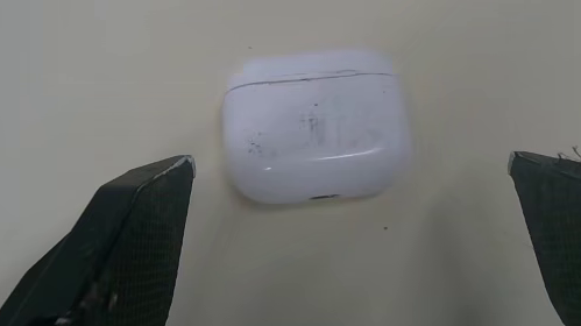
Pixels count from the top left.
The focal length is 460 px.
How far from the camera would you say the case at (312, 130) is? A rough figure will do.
11 cm from the camera.
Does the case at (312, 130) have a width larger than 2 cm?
Yes
